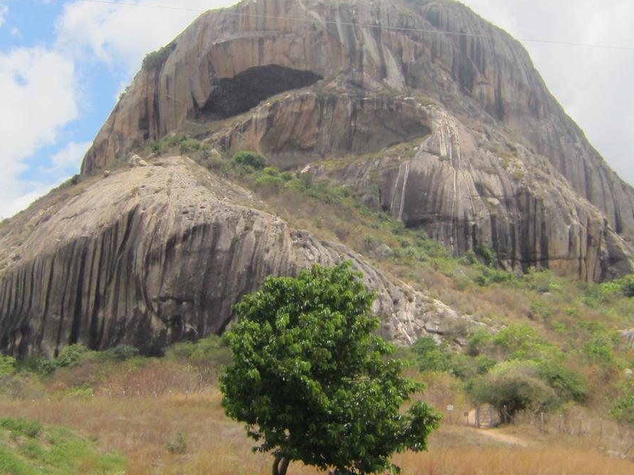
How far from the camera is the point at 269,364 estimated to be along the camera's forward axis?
1158 centimetres

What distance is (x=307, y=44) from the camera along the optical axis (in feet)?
212

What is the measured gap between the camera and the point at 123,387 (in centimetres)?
2832

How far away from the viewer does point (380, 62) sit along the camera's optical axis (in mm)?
65980

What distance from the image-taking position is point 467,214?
54.2 metres

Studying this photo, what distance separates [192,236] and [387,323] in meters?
10.1

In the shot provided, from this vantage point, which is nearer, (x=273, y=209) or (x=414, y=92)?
(x=273, y=209)

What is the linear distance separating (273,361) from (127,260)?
2453cm

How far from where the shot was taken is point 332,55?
6454cm

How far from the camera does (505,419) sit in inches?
1009

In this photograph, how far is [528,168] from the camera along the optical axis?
6151cm

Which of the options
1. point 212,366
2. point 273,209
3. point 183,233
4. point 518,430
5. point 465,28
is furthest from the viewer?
point 465,28

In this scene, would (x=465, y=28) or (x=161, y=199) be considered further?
(x=465, y=28)

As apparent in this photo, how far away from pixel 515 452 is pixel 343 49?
5192 cm

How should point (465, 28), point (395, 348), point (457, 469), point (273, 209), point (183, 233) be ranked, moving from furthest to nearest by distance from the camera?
point (465, 28) > point (273, 209) > point (183, 233) > point (457, 469) > point (395, 348)

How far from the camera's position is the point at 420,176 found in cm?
5504

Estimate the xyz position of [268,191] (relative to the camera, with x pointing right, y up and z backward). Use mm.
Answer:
(-3139, 3024, -47242)

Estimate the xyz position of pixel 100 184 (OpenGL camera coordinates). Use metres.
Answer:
(-12.72, 3.14, -42.50)

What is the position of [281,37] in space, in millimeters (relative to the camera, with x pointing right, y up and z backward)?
(-3189, 17761, -64089)

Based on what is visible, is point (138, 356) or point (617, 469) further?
point (138, 356)

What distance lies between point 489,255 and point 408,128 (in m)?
13.3

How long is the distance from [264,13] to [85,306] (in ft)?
131

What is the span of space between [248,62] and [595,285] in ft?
112
